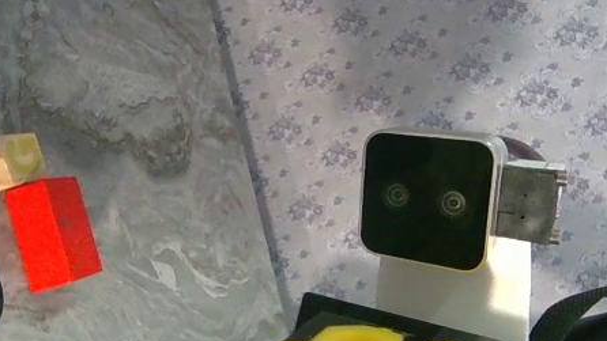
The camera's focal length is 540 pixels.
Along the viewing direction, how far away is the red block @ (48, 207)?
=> Approximately 29.3 cm.
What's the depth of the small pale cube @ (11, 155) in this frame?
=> I'd say 29.8 cm.
